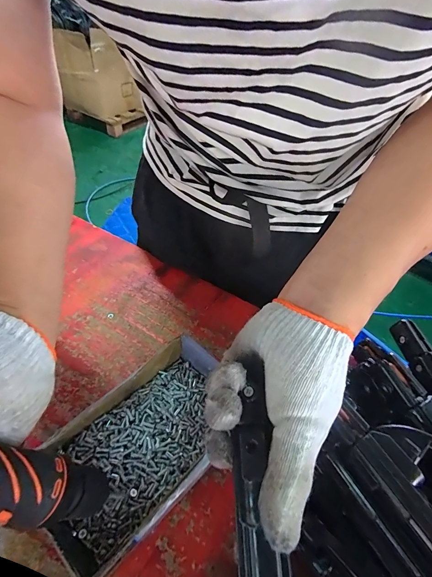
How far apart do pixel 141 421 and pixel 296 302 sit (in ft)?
0.738

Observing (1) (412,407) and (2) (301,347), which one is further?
(1) (412,407)

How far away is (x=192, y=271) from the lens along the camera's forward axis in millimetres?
513

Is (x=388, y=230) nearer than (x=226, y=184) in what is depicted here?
Yes

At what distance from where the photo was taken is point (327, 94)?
21.1 centimetres

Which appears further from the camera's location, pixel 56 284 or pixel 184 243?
pixel 184 243

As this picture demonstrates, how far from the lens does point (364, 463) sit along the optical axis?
23.8 centimetres

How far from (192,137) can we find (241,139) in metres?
0.066

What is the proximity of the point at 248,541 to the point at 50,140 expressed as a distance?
343mm

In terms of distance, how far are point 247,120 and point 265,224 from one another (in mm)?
178

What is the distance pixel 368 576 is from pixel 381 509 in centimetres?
9.2

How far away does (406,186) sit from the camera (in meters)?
0.235

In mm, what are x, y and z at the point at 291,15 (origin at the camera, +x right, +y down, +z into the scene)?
(42, -149, 170)

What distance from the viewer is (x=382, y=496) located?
230 mm

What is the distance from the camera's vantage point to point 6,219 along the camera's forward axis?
0.228 meters

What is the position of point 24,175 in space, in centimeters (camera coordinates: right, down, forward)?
(-14.8, -8.8, 24.9)

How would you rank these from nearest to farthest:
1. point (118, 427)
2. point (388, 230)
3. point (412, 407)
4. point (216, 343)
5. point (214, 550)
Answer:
1. point (388, 230)
2. point (412, 407)
3. point (214, 550)
4. point (118, 427)
5. point (216, 343)

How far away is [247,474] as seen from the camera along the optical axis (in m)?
0.196

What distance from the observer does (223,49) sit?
0.639 feet

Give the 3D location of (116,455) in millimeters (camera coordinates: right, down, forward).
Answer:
(-100, 169, 325)

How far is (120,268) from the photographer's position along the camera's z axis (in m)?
0.525

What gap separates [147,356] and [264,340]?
0.233 m

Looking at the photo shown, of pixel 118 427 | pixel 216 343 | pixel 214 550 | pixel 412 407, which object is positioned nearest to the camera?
pixel 412 407
